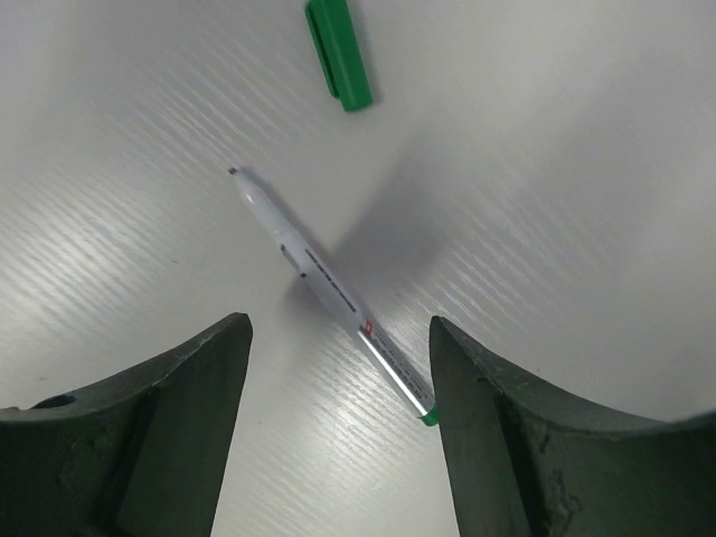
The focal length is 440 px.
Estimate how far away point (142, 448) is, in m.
0.07
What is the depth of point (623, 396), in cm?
19.5
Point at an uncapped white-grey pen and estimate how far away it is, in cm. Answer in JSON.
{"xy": [332, 292], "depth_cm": 17.2}
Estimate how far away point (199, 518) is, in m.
0.10
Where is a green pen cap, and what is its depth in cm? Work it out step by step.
Location: (339, 54)
Endpoints: (319, 59), (359, 48)
Size in the image = sqrt((359 - 319)^2 + (59 - 48)^2) = 41 px
Physical size: about 1.4 cm
Depth = focal length * physical size / size in the image = 440 * 1.4 / 41 = 15.0 cm
